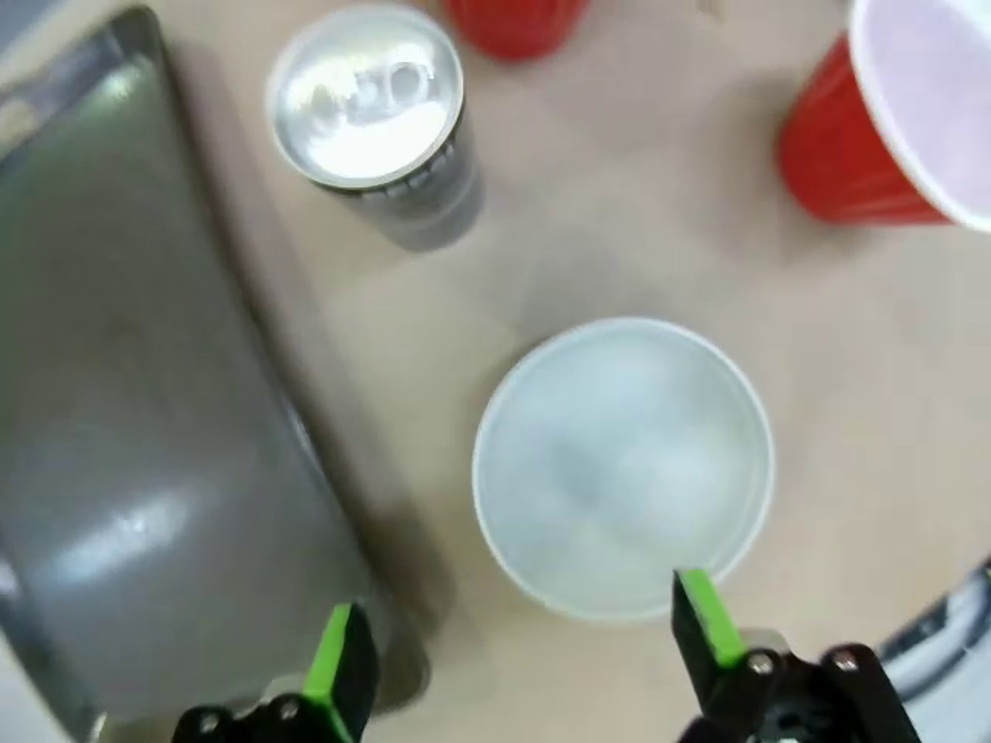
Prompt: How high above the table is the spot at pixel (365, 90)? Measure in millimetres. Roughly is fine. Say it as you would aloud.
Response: One hundred fourteen millimetres

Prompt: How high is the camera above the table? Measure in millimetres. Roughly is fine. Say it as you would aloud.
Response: Two hundred forty-two millimetres

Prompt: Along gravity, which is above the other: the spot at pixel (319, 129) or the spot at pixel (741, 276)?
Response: The spot at pixel (319, 129)

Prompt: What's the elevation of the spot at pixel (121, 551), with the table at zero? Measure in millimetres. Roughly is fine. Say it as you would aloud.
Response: Zero millimetres

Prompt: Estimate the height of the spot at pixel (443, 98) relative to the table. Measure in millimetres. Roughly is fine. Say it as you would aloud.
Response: One hundred eleven millimetres

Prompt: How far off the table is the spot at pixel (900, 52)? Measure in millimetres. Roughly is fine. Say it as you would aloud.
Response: One hundred four millimetres

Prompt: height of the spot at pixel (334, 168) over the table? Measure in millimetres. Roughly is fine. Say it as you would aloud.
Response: One hundred eleven millimetres

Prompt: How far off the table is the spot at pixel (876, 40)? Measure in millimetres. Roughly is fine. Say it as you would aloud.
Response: One hundred four millimetres

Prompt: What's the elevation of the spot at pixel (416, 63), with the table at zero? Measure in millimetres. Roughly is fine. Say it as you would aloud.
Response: One hundred thirteen millimetres

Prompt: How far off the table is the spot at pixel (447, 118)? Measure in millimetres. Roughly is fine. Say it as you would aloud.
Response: One hundred eleven millimetres

